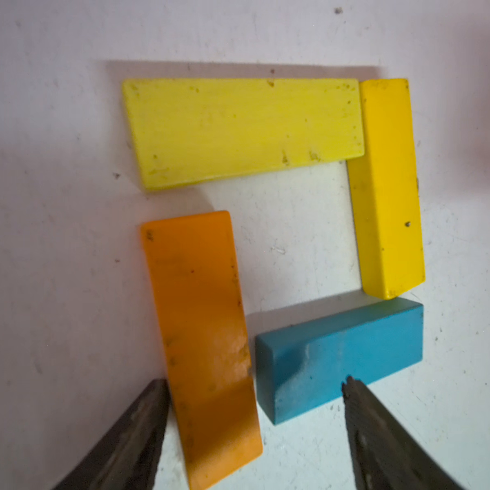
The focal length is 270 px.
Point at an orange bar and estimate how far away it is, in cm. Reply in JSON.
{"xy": [188, 246], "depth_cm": 8.4}
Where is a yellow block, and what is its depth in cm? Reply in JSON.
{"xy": [212, 128], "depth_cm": 8.3}
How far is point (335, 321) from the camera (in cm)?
12.2
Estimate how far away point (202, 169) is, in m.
0.08
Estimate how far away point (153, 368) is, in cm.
9.6
